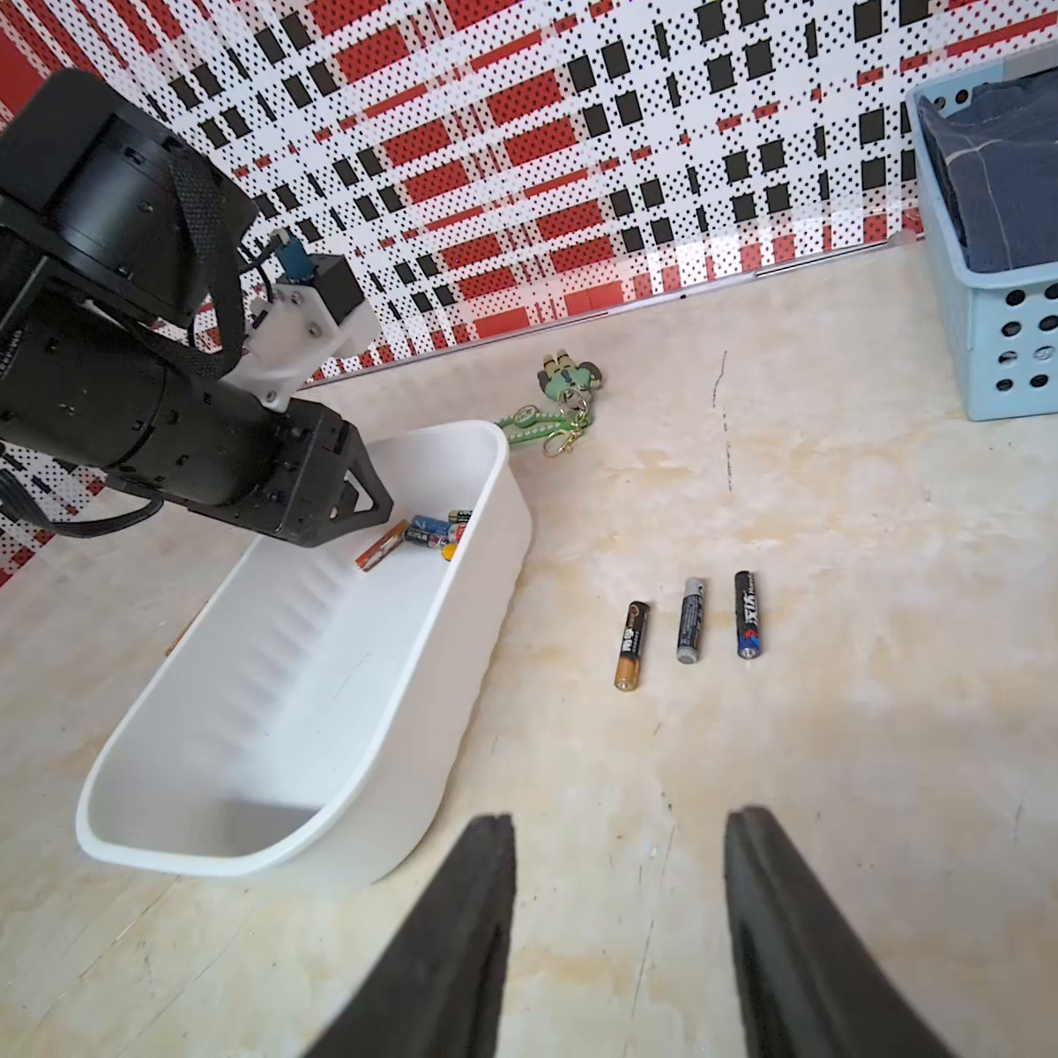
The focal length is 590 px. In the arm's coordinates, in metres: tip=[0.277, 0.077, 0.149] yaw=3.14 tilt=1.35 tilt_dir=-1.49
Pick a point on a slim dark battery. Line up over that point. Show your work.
Slim dark battery: pixel (744, 578)
Where the gripper would land: (762, 1056)
Offset right in the image ≈ 0.025 m (measured in the arm's xy plane; from this camera angle, the point appears left of the landing spot)
Offset up in the image ≈ 0.166 m
Image right, in the arm's axes = (cos(yaw), sin(yaw)) = (cos(3.14), sin(3.14)) = (-1.000, 0.002)
Image up, in the arm's axes = (-sin(yaw), cos(yaw)) = (-0.002, -1.000)
Move = offset right × image right + offset up × image up = 0.025 × (-1.000, 0.002) + 0.166 × (-0.002, -1.000) = (-0.025, -0.166) m
Goal = tip + move = (0.277, 0.077) + (-0.025, -0.166) = (0.252, -0.089) m
Length of the move = √((-0.025)² + (-0.166)²) = 0.168 m
Lined up to begin with (within 0.02 m)? 0.168 ≥ 0.02, so no
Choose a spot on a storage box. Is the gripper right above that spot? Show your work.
Storage box: pixel (1050, 339)
Where the gripper would land: (762, 1056)
Offset right in the image ≈ 0.186 m
Offset up in the image ≈ 0.223 m
Image right, in the arm's axes = (cos(yaw), sin(yaw)) = (cos(3.14), sin(3.14)) = (-1.000, 0.002)
Image up, in the arm's axes = (-sin(yaw), cos(yaw)) = (-0.002, -1.000)
Move = offset right × image right + offset up × image up = 0.186 × (-1.000, 0.002) + 0.223 × (-0.002, -1.000) = (-0.186, -0.223) m
Goal = tip + move = (0.277, 0.077) + (-0.186, -0.223) = (0.091, -0.146) m
Length of the move = √((-0.186)² + (-0.223)²) = 0.290 m
Lined up (within 0.02 m)? 0.290 ≥ 0.02, so no
